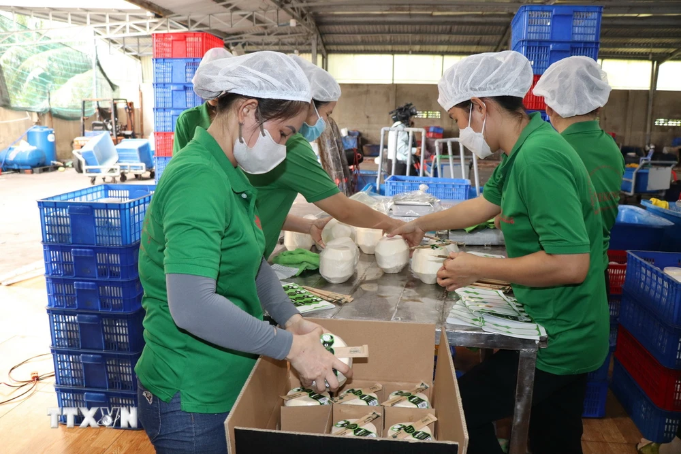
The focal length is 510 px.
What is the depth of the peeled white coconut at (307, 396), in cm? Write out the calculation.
Opposite edges: (282, 398), (330, 396)
Actual size: about 13.3 cm
Size in the image = sqrt((330 - 282)^2 + (398 - 396)^2) = 48 px
Distance = focal length * actual size / size in the image = 510 * 13.3 / 48 = 141.3 cm
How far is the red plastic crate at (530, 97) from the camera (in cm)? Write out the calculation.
Opposite edges: (533, 74), (539, 110)
Actual size: about 29.1 cm
Size in the image = sqrt((539 - 533)^2 + (110 - 74)^2) = 36 px
Distance = focal length * actual size / size in the image = 510 * 29.1 / 36 = 412.2 cm
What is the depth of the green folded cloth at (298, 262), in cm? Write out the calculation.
Opposite edges: (272, 262), (319, 254)
Actual size: about 20.9 cm
Size in the image = sqrt((319 - 272)^2 + (262 - 254)^2) = 48 px
Distance = focal length * actual size / size in the image = 510 * 20.9 / 48 = 222.1 cm
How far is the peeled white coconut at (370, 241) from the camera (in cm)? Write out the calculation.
Opposite edges: (355, 236), (383, 236)
Actual size: about 13.5 cm
Size in the image = 383 - 355 = 28 px
Distance = focal length * actual size / size in the image = 510 * 13.5 / 28 = 245.9 cm
